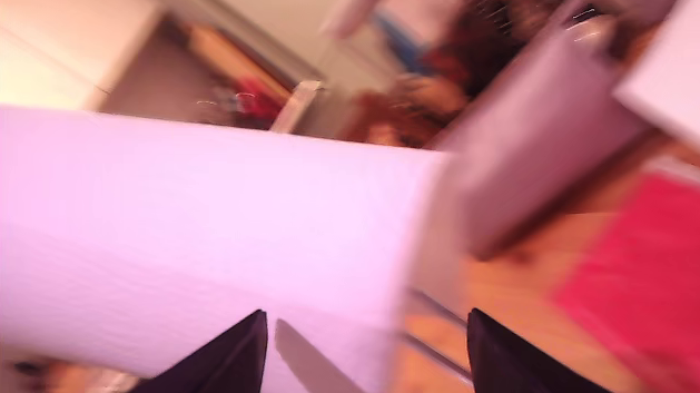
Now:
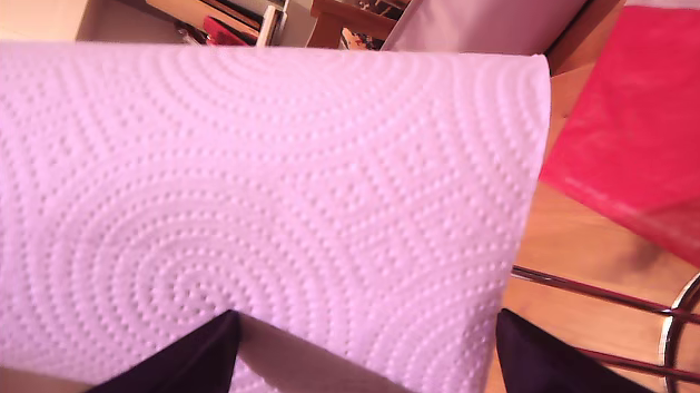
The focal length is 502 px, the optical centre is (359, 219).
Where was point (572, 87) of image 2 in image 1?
[592, 228]
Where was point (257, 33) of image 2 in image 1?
[291, 100]
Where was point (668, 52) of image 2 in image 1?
[683, 220]
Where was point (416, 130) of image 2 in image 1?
moved
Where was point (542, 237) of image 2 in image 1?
hidden
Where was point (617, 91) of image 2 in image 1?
[633, 242]
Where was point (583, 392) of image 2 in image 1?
on the gripper
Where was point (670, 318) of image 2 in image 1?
out of view
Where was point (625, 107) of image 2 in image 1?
[639, 258]
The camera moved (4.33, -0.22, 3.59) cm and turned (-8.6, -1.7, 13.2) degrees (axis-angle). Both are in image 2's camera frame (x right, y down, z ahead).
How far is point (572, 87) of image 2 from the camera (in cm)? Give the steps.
In image 1: (592, 228)
Lens distortion: small
Without the rotation = (592, 228) rotated by (8.6, 1.7, -13.2) degrees = (601, 95)
Parallax in x = 601 - 572 = 29 px
Pixels from centre = 601 - 359 = 242 px
Depth = (focal length * move right - pixels from centre * move ahead) / parallax = (502 * 4.33 - 242 * 3.59) / 29 = (2173.66 - 868.78) / 29 = 1304.88 / 29 = 45.0 cm
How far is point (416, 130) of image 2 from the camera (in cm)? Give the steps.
In image 1: it moved, so can't triangulate
Estimated depth ≈ 13.3 cm
